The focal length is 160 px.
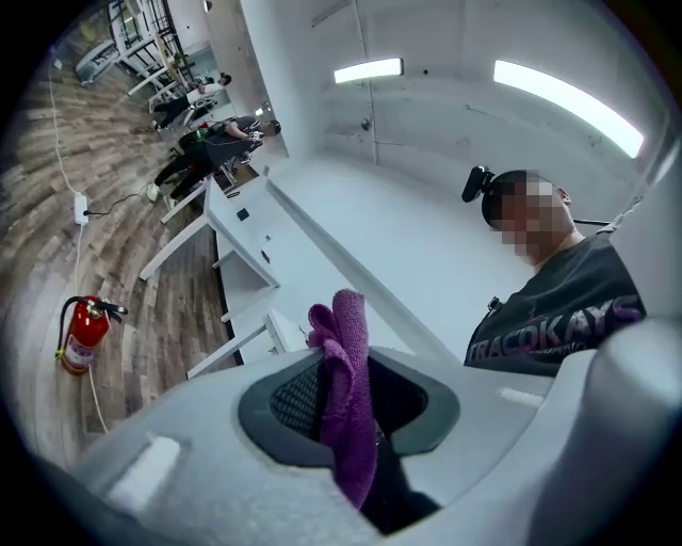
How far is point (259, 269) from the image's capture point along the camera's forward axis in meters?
1.285

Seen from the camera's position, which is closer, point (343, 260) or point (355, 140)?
point (343, 260)

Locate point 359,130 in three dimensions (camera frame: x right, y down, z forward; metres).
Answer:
(0.271, -2.330, 2.269)

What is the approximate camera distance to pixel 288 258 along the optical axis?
1.752 m

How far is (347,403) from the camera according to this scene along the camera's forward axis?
7.7cm

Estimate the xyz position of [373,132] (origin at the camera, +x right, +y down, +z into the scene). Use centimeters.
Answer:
(45.8, -207.1, 204.8)

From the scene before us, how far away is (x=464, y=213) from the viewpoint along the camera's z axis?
1.584 metres

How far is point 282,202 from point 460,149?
261.5 centimetres

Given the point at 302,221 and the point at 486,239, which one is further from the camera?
the point at 302,221

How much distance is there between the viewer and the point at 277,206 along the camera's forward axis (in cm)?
240.8

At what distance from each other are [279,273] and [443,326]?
5.221 feet

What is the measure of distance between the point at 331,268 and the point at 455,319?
3.819ft

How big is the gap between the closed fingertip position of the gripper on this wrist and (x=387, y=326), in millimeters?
1200

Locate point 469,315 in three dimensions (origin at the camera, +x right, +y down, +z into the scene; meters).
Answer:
(0.971, 0.374, 1.037)

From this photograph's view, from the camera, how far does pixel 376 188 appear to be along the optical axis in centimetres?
205.1

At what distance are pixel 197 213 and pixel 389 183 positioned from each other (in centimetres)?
305.1

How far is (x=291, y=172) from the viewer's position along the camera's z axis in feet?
9.252

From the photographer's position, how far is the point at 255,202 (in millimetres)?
2611

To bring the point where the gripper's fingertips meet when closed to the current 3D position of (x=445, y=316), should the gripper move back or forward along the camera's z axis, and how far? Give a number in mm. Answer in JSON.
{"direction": "forward", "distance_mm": 967}

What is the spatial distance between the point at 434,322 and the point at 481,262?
771 mm

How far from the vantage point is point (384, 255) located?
1.453 metres

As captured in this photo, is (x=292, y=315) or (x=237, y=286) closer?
(x=292, y=315)

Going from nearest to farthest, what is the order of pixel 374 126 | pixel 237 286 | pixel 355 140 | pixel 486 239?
1. pixel 486 239
2. pixel 237 286
3. pixel 374 126
4. pixel 355 140

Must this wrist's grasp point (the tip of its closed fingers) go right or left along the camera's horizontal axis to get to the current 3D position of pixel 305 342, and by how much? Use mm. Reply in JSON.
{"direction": "left", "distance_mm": 253}

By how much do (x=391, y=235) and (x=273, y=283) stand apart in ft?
4.134

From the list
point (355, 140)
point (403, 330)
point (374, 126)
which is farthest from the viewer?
point (355, 140)

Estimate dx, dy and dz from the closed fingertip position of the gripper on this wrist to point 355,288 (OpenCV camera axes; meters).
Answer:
(0.095, 0.138, 1.304)
